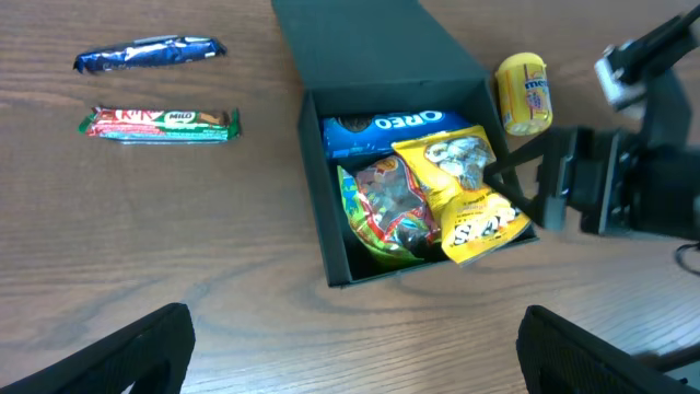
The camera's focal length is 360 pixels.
Input: From where this photo was taken, how far away is the spot at pixel 352,157 in cm? Answer in JSON.
Output: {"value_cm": 37.4}
Input: Kindly provide the distance between the spot at pixel 352,157 and the spot at pixel 234,80. Report lengths in cm. Answer in JSON.
Output: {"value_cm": 16.0}
Input: What's the straight distance from the spot at pixel 654,199 over to the spot at pixel 441,124 in cm? Answer in JSON.
Output: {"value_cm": 22.1}
